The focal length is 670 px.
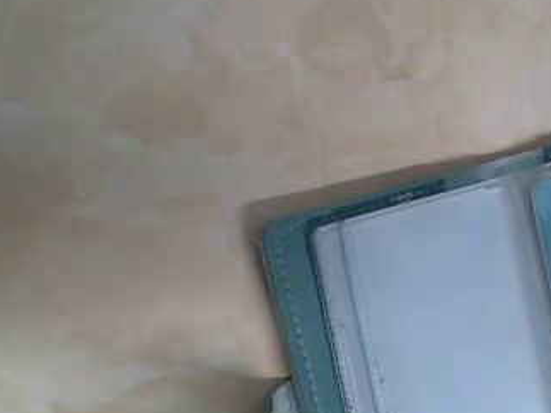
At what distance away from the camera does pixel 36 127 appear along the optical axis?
0.492ft

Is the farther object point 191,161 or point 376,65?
point 376,65

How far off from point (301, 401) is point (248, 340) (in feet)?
0.066

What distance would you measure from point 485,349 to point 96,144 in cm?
11.6

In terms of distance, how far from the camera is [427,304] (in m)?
0.177

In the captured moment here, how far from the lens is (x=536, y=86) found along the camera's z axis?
21.0 centimetres

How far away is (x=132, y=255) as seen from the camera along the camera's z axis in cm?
15.7

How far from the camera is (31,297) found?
147 millimetres

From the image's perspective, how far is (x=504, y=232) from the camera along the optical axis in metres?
0.189

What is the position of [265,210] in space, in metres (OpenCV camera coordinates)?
(-0.002, 0.001, 0.171)

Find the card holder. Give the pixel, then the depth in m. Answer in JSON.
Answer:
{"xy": [297, 325], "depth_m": 0.164}

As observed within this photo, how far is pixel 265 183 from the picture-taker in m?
0.171

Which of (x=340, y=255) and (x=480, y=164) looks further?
(x=480, y=164)

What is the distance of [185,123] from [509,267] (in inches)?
3.90

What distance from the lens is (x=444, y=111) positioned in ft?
0.640

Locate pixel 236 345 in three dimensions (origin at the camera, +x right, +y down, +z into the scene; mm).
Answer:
(-9, 34, 165)

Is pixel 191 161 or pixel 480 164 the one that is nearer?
pixel 191 161

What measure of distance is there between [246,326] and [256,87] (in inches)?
2.37
